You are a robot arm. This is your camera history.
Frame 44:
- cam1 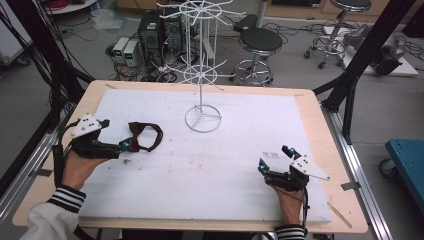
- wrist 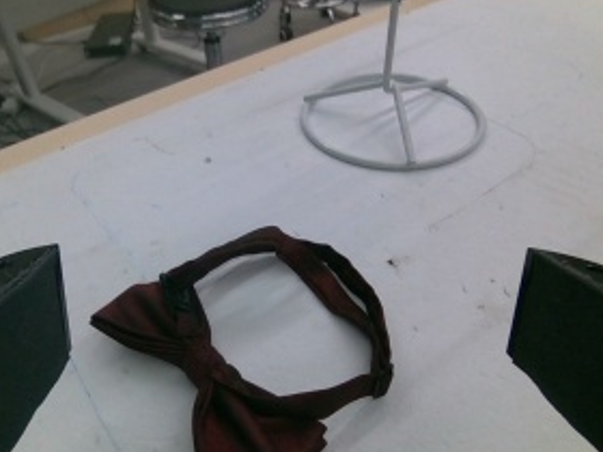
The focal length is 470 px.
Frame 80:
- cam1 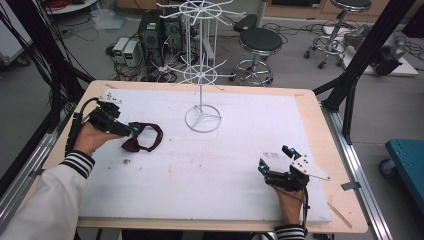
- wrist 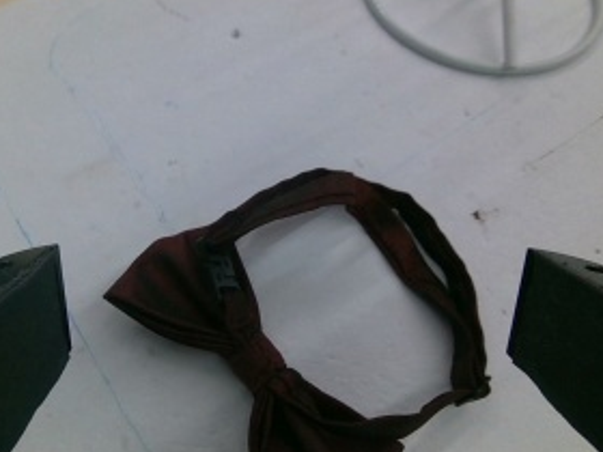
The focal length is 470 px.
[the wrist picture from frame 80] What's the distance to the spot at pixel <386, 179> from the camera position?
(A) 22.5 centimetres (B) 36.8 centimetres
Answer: A
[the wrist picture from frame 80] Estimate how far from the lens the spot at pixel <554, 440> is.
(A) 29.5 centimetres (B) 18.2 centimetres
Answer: B
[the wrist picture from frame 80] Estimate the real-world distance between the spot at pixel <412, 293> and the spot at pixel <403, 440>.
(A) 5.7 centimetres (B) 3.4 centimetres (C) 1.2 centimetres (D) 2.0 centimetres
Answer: A
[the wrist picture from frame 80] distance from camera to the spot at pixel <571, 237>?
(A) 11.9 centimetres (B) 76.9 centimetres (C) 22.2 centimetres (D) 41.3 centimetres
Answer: C
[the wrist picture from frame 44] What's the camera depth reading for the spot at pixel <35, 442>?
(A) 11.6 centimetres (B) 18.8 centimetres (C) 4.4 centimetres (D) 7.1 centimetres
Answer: B
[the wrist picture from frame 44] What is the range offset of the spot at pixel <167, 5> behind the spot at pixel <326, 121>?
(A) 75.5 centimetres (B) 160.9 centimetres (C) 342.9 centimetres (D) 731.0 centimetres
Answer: A
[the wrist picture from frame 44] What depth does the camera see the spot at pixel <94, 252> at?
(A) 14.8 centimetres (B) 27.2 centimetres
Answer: B
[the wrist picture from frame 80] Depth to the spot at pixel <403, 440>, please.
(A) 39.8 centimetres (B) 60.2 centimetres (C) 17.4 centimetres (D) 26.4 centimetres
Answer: C
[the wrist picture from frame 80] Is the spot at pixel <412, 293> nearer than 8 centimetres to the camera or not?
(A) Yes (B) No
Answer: B
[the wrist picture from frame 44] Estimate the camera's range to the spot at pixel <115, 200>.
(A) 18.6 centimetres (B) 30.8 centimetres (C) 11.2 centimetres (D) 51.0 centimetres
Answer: B
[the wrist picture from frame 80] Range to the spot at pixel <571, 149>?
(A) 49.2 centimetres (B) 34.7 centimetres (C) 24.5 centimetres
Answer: C
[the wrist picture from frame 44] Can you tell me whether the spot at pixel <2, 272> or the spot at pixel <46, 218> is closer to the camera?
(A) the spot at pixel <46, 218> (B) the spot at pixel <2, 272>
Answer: B
